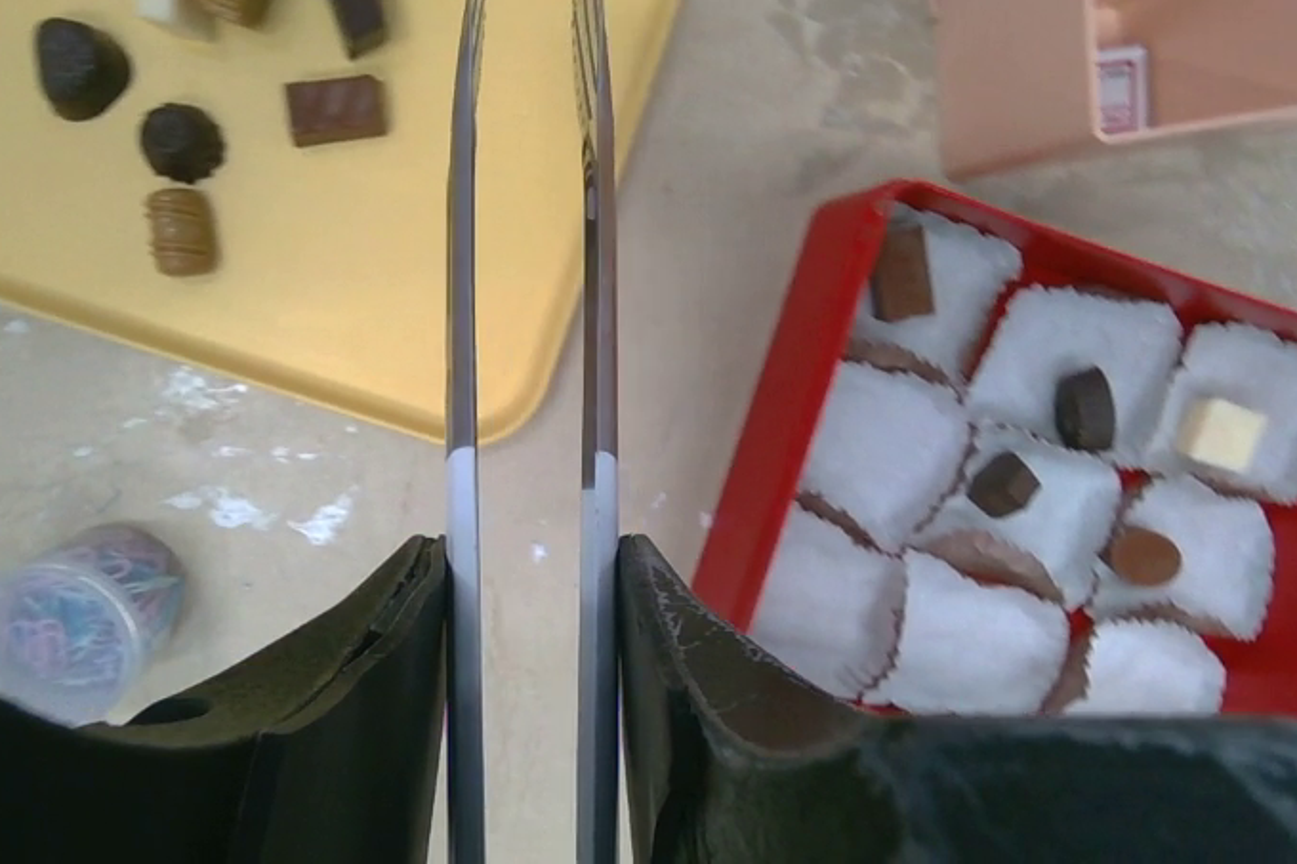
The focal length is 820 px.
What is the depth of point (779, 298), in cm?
33.8
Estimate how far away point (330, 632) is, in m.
0.095
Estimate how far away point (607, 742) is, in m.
0.122
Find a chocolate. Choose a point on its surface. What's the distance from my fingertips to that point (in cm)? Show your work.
Where the fingertips would meet: pixel (535, 553), depth ≈ 14.8 cm
Chocolate: pixel (184, 142), depth ≈ 29.0 cm
Forward = object depth - fingertip depth = 29.0 - 14.8 = 14.2 cm
Right of the fingertips ≈ -13.3 cm
Down from the fingertips ≈ -12.2 cm
Straight-line distance = sqrt(forward^2 + right^2 + down^2) = sqrt(14.2^2 + (-13.3)^2 + (-12.2)^2) = 23.0 cm
